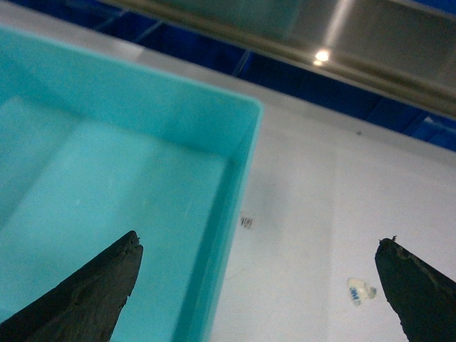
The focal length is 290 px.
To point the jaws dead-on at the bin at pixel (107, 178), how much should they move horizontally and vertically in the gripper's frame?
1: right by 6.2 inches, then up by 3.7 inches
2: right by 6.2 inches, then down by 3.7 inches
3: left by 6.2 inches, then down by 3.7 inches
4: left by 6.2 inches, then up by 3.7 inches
3
